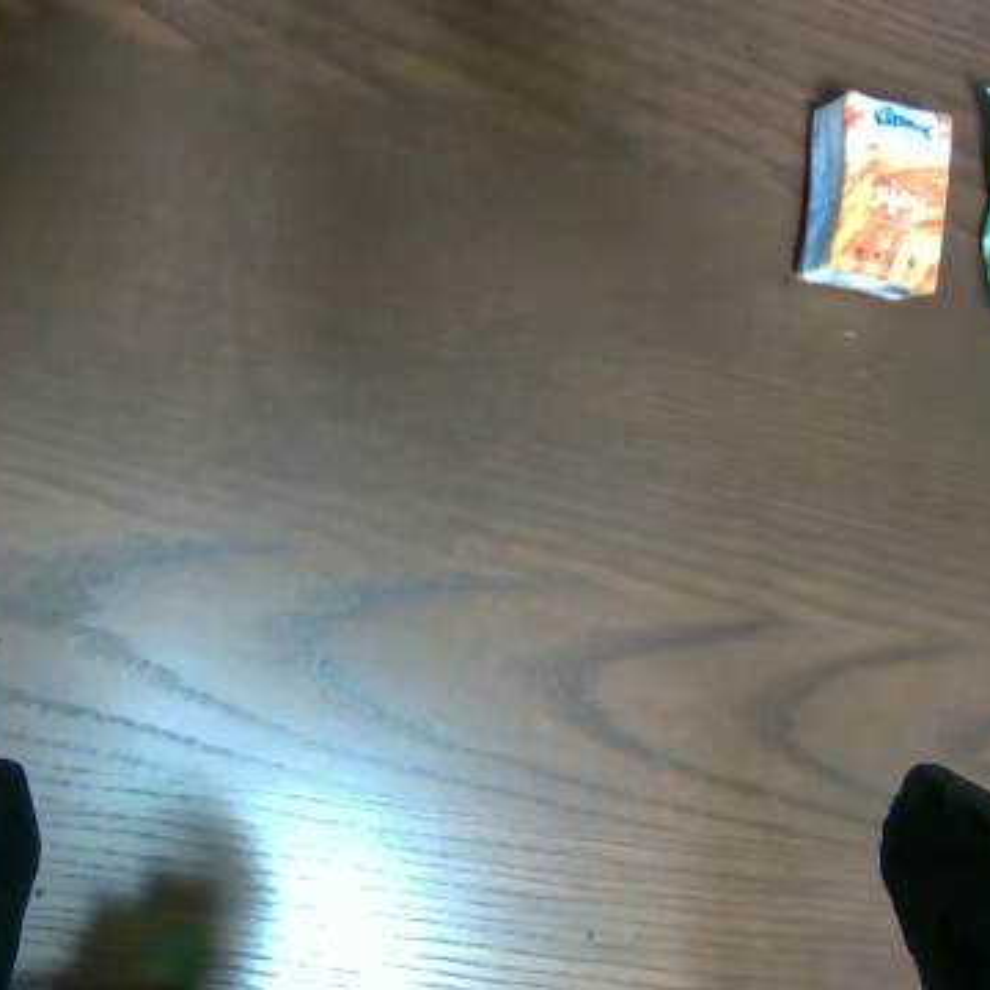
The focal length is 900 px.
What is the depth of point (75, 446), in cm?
33.7
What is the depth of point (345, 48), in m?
0.349
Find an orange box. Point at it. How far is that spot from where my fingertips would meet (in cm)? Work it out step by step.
Where the fingertips would meet: pixel (446, 813), depth: about 9.5 cm
Orange box: pixel (878, 141), depth: about 35.1 cm
Ahead = object depth - fingertip depth = 35.1 - 9.5 = 25.6 cm
Right of the fingertips: about 16.8 cm
Down from the fingertips: about -17.4 cm
Straight-line distance = sqrt(ahead^2 + right^2 + down^2) = sqrt(25.6^2 + 16.8^2 + (-17.4)^2) = 35.2 cm
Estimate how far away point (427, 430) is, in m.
0.358
